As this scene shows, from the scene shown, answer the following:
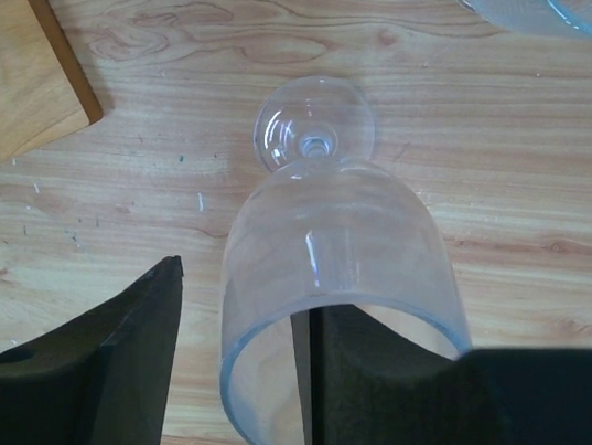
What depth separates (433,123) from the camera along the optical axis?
0.263 meters

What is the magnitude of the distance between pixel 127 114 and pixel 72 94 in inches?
1.30

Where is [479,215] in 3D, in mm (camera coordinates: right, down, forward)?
(106, -4, 286)

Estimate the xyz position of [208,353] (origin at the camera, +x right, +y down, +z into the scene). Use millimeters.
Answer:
(-62, 93, 335)

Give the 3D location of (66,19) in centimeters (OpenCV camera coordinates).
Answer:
(-12.4, -11.0, 24.2)

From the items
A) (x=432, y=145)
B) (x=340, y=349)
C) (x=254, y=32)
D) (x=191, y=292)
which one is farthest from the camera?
(x=191, y=292)

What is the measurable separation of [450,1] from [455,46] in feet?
0.073

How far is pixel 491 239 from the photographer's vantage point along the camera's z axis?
29.2cm

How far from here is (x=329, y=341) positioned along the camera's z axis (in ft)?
0.295

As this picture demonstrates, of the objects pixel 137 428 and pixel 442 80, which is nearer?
pixel 137 428

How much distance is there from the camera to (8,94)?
23.9cm

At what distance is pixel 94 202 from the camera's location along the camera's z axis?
287mm

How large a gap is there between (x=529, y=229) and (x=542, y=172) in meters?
0.035

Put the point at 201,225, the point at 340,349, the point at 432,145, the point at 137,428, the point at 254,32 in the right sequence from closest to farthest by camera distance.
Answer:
the point at 340,349, the point at 137,428, the point at 254,32, the point at 432,145, the point at 201,225

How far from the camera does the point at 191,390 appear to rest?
1.143ft

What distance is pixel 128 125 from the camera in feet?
0.872

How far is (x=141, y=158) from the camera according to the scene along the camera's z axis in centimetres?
27.4

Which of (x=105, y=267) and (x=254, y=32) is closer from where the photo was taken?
(x=254, y=32)

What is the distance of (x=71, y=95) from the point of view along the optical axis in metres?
0.239

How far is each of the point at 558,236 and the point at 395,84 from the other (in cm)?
13.4

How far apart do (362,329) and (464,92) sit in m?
0.203

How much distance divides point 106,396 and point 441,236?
9.58 inches

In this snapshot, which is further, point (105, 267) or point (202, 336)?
point (202, 336)
